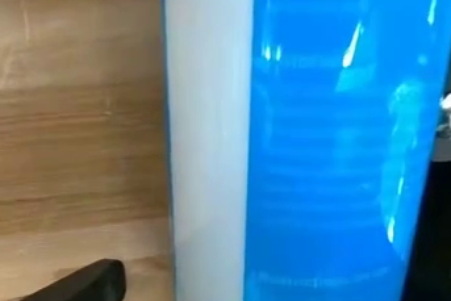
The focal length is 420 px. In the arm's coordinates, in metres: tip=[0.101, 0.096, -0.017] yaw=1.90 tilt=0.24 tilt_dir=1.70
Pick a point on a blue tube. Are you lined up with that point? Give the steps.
Blue tube: at (355, 20)
Where the gripper would land: (254, 274)
Offset right in the image ≈ -0.002 m
Offset up in the image ≈ 0.060 m
Image right, in the arm's axes = (cos(yaw), sin(yaw)) = (cos(1.90), sin(1.90)) = (-0.323, 0.946)
Image up, in the arm's axes = (-sin(yaw), cos(yaw)) = (-0.946, -0.323)
Move = offset right * image right + offset up * image up = -0.002 * (-0.323, 0.946) + 0.060 * (-0.946, -0.323) = (-0.056, -0.021) m
New position = tip + move = (0.101, 0.096) + (-0.056, -0.021) = (0.045, 0.075) m
Length of the move = sqrt((-0.056)^2 + (-0.021)^2) = 0.060 m
Lined up (within 0.02 m)? 0.060 >= 0.02, so no
